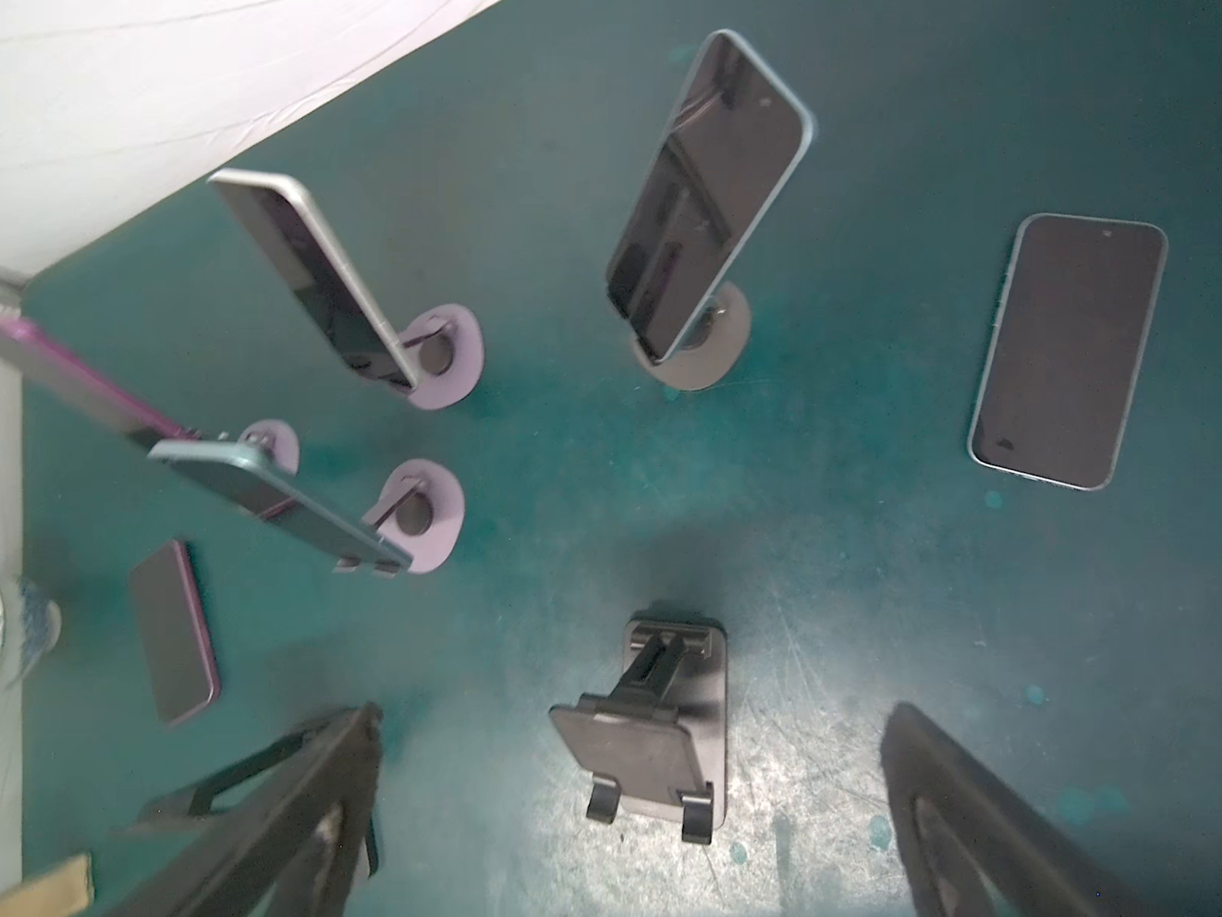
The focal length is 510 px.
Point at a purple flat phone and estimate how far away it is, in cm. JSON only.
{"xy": [175, 631], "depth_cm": 48.8}
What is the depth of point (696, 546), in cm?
35.8
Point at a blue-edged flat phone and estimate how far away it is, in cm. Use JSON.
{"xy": [1070, 350], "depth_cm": 30.3}
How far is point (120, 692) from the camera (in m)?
0.508
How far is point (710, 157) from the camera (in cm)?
26.1
